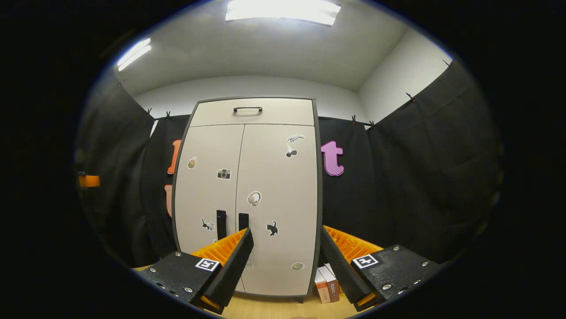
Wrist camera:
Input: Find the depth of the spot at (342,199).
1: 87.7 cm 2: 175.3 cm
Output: 1
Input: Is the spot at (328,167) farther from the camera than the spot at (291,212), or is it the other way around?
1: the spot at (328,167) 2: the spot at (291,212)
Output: 1
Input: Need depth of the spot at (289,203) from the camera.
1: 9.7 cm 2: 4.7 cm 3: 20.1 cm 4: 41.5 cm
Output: 4
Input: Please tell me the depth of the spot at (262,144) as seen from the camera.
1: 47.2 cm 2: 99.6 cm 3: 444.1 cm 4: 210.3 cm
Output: 1
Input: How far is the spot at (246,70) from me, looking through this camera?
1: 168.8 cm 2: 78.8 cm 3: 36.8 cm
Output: 1
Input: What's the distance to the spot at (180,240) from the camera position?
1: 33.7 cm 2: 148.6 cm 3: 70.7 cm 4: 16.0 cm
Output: 1
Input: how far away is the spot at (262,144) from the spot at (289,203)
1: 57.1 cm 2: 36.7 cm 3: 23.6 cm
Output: 3
